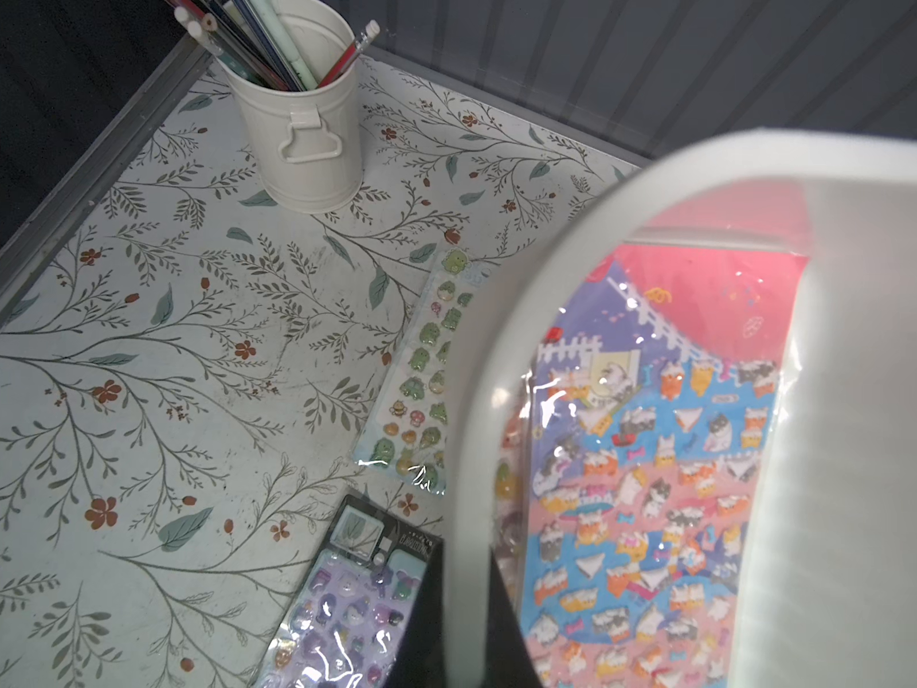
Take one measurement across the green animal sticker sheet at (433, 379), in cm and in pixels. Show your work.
Physical span ≈ 18.8 cm
Opposite edges: (397, 474), (478, 263)
Span in the image = sqrt((478 - 397)^2 + (474 - 263)^2) = 226 px
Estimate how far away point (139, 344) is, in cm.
28.4
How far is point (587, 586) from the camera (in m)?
0.122
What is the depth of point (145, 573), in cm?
24.0
